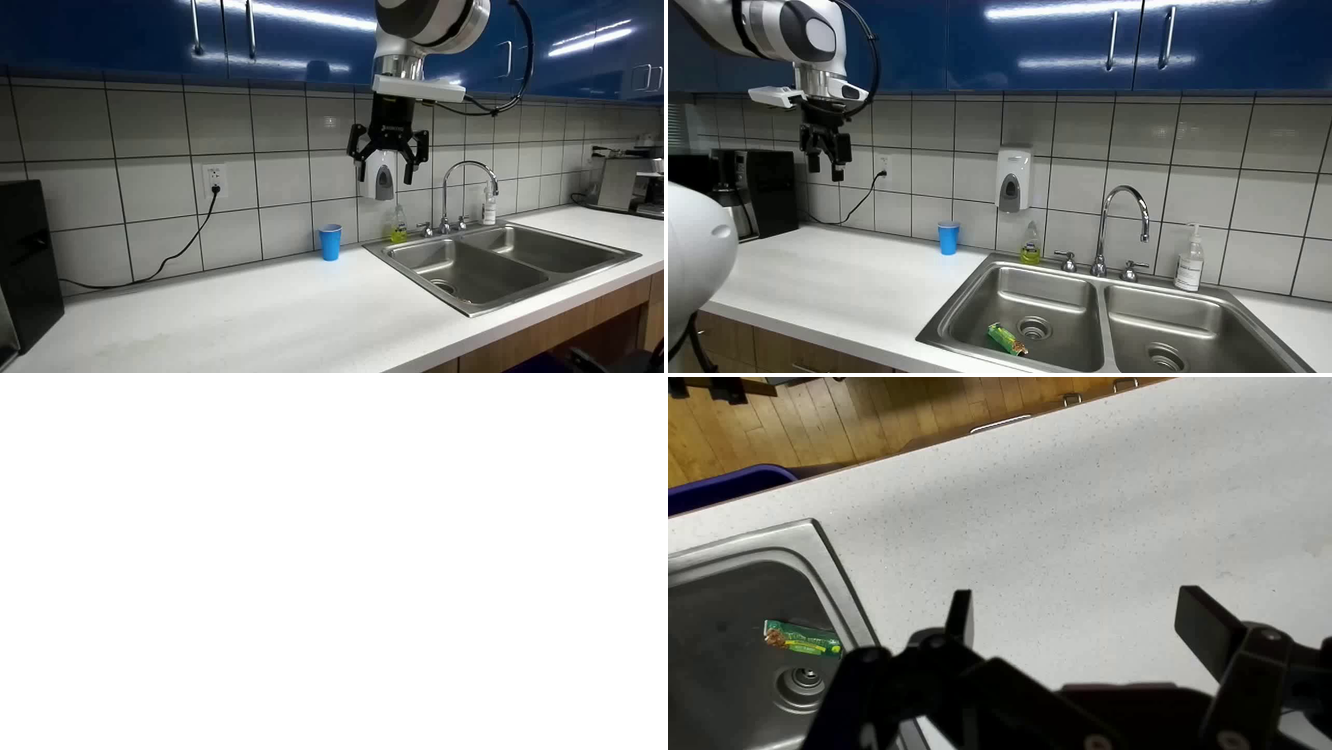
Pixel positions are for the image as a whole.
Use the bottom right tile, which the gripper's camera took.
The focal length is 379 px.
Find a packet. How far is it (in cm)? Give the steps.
Location: (804, 639)
Edge pixels: (800, 652), (805, 627)
Apparent size = sqrt((805 - 800)^2 + (652 - 627)^2) = 25 px
Actual size: about 4.5 cm
Distance = focal length * actual size / apparent size = 379 * 4.5 / 25 = 68.2 cm
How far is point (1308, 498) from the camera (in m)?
0.54
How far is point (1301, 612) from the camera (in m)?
0.62
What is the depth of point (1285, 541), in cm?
56.6
